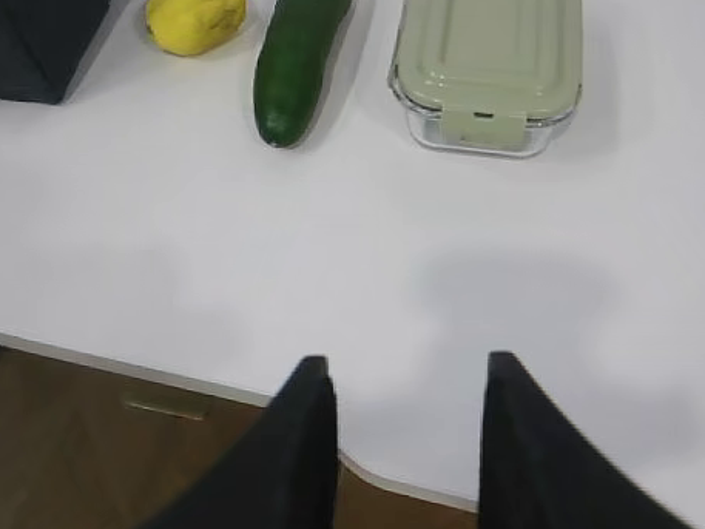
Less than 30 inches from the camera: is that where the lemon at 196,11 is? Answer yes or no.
yes
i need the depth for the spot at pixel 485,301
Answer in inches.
~15.1 inches
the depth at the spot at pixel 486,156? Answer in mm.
~436 millimetres
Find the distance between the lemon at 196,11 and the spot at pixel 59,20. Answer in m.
~0.078 metres
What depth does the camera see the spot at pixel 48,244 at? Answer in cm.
~41.5 centimetres
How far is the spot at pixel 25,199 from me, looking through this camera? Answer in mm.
~432 millimetres
